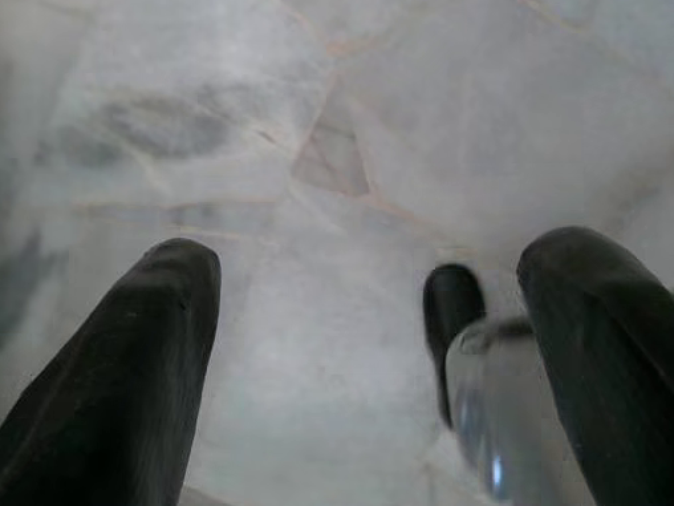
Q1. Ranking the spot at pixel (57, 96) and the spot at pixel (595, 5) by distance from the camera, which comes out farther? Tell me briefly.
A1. The spot at pixel (57, 96) sits farther back.

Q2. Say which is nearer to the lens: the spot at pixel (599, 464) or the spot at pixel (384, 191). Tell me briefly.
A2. It looks like the spot at pixel (599, 464) is nearer.

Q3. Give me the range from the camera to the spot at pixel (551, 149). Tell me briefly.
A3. About 60.3 cm.

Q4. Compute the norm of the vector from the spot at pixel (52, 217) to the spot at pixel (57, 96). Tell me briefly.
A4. About 15.8 cm.

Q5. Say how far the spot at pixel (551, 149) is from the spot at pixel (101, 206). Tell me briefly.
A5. 55.4 cm

